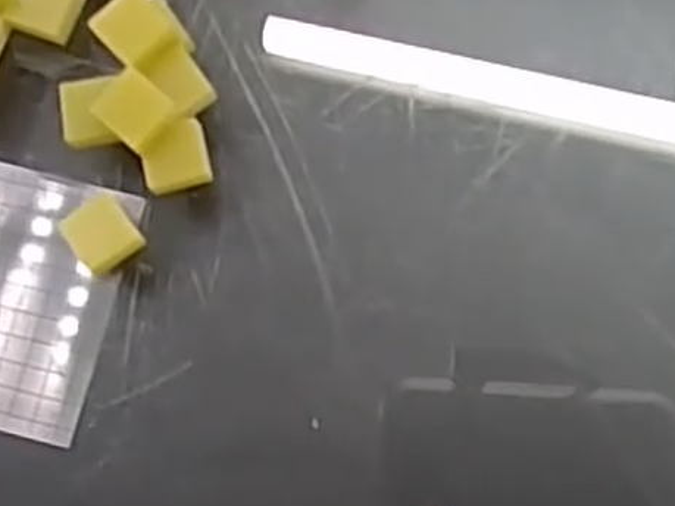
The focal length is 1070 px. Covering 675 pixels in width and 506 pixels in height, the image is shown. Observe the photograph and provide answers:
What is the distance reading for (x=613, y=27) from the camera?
91.6 centimetres

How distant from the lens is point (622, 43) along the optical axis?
0.916 m

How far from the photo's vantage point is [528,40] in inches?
36.84

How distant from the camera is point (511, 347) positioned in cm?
66.7

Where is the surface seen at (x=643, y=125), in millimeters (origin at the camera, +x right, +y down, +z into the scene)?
(196, -82, 672)

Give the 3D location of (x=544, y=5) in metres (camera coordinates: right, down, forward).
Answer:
(0.183, -0.218, 0.926)

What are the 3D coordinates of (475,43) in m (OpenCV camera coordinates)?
(0.124, -0.187, 0.941)

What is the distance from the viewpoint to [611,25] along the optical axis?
36.05 inches

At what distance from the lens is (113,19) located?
7.03 inches

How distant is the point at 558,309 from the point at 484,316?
0.153ft

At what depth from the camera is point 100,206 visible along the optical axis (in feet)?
0.581

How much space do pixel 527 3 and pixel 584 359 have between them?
393 millimetres

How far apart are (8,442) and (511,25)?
62.0 cm

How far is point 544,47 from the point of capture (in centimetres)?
93.4

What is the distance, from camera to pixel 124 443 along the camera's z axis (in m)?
0.524
